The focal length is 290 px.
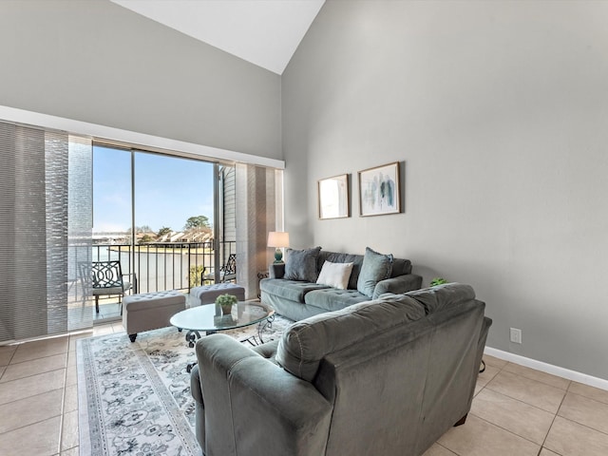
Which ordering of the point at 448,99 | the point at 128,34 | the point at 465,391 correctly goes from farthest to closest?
the point at 128,34 > the point at 448,99 > the point at 465,391

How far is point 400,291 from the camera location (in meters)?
3.01

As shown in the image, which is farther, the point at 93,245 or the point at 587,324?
the point at 93,245

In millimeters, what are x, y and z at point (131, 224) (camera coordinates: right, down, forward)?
(-2496, -48, 4160)

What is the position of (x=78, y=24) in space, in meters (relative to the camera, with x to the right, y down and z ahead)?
(-2.77, -2.51, 3.53)

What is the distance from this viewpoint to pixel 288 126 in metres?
5.41

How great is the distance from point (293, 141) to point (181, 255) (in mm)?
3023

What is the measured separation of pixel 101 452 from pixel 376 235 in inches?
132

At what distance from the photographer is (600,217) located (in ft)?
7.29

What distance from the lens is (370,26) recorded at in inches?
155

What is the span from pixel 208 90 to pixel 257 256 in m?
2.86

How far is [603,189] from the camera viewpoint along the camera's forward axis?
220cm

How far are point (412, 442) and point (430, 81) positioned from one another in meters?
3.42

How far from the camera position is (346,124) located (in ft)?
14.1

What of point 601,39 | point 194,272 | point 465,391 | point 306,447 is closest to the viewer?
point 306,447

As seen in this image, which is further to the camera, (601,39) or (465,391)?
(601,39)

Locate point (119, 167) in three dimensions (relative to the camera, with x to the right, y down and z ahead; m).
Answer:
(-2.75, -0.90, 4.27)

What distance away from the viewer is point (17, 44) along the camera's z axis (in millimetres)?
3188

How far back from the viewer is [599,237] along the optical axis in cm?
222

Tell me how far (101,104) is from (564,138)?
5019mm

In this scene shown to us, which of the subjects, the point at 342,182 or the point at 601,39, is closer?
the point at 601,39

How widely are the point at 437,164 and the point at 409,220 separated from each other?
0.72m

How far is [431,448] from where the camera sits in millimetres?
1635
